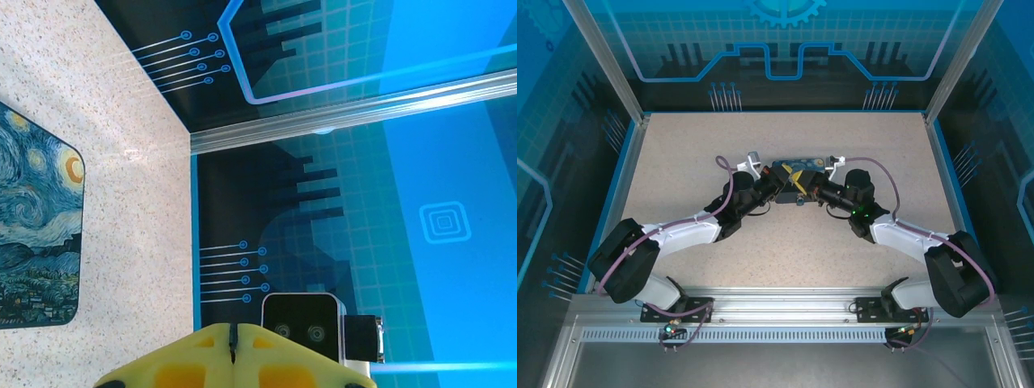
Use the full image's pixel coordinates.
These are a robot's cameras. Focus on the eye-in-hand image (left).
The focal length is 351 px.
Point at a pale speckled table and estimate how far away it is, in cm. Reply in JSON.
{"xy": [121, 117], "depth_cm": 49.4}
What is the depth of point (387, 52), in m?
0.611
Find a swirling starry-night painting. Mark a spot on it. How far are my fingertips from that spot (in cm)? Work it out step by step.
Where the fingertips would meet: pixel (234, 344), depth ~ 9.3 cm
Swirling starry-night painting: pixel (5, 207), depth ~ 19.7 cm
Ahead = object depth - fingertip depth = 19.7 - 9.3 = 10.4 cm
Right of the fingertips ~ -12.8 cm
Down from the fingertips ~ -3.9 cm
Straight-line distance = sqrt(ahead**2 + right**2 + down**2) = sqrt(10.4**2 + (-12.8)**2 + (-3.9)**2) = 16.9 cm
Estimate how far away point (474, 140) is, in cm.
66.9
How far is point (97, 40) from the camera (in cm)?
45.9
